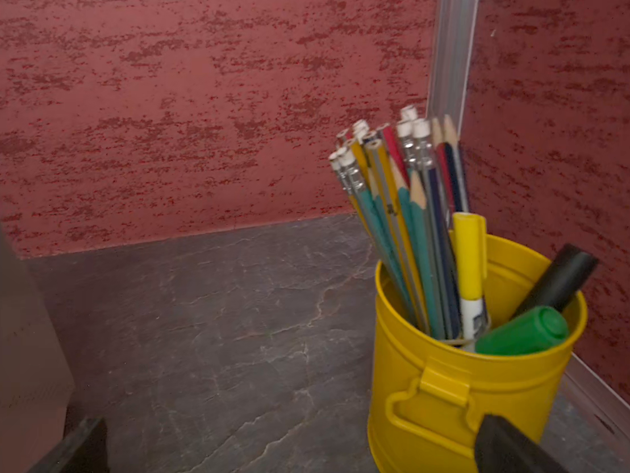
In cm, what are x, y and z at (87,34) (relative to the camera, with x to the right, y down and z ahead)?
(-23.5, -19.4, 37.2)

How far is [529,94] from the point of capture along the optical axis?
0.383 meters

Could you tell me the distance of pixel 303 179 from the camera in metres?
0.505

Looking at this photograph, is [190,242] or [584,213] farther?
[190,242]

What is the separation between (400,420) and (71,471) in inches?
5.75

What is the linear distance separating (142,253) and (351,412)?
30.2 centimetres

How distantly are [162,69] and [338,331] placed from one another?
317 mm

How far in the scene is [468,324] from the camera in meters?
0.202

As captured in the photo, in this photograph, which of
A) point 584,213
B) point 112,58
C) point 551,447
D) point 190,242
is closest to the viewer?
point 551,447

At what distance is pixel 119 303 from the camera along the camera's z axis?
0.368 m

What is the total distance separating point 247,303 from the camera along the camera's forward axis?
0.365 meters

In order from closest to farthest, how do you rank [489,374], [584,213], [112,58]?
[489,374]
[584,213]
[112,58]

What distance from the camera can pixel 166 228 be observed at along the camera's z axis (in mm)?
489

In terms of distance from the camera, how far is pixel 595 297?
34.9 cm

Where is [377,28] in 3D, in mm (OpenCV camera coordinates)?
(71, -227, 446)

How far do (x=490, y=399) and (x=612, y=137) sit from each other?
0.252 m

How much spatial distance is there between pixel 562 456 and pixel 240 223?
1.284ft

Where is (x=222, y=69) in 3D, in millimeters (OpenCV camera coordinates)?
(-105, -176, 420)

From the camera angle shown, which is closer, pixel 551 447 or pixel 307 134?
pixel 551 447

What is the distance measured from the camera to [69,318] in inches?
13.77

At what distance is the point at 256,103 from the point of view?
0.446 m

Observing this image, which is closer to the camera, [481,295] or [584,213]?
[481,295]

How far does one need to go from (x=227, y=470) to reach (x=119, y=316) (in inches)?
7.33
